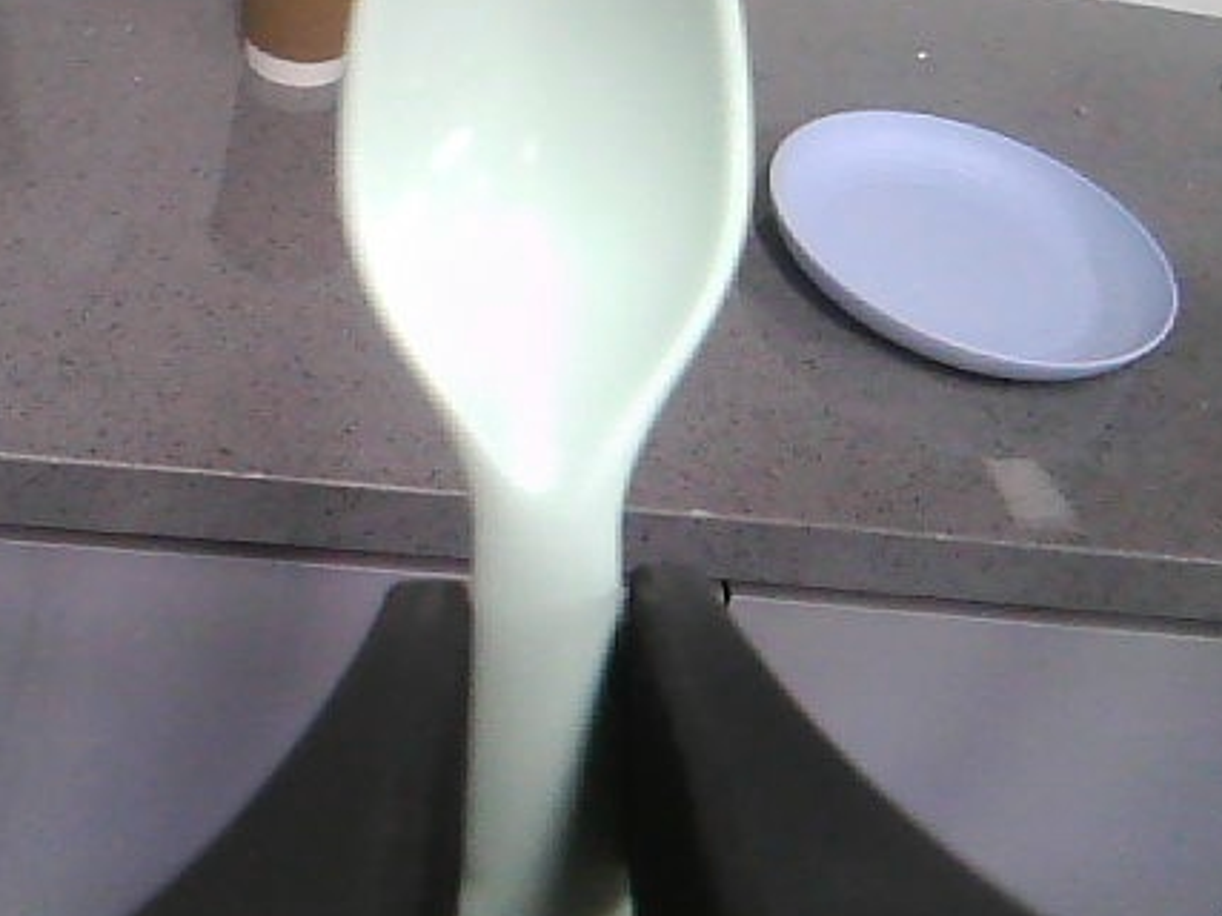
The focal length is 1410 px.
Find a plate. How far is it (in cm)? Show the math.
Position in the image: (974, 247)
Endpoints: (773, 169), (1169, 327)
Size in pixels = √((1169 - 773)² + (327 - 169)²) = 426 px
Actual size ≈ 22.0 cm
Depth = focal length · actual size / size in pixels = 1410 · 22.0 / 426 = 72.8 cm
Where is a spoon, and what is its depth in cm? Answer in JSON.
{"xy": [548, 124], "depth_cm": 14.0}
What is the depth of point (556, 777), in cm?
11.0
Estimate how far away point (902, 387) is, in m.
0.701
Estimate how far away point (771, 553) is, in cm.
62.8
